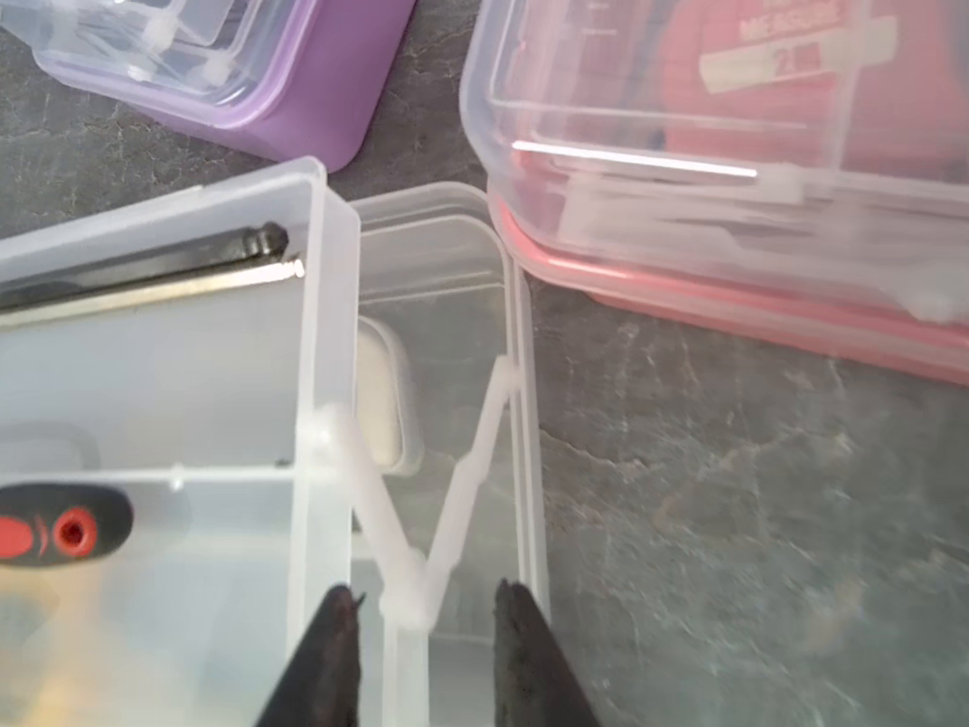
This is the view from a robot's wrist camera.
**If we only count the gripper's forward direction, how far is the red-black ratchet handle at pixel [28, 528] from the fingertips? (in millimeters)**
42

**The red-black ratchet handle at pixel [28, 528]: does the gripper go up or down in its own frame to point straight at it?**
down

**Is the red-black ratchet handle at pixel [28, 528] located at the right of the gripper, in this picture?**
No.

